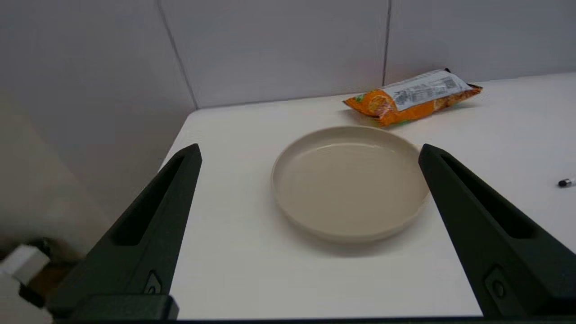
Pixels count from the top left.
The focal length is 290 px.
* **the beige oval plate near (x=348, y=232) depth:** 33.9 centimetres
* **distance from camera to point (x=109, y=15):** 50.0 centimetres
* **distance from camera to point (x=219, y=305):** 30.2 centimetres
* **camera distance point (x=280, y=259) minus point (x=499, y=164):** -6.8 centimetres
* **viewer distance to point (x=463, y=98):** 50.2 centimetres
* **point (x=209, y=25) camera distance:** 51.1 centimetres
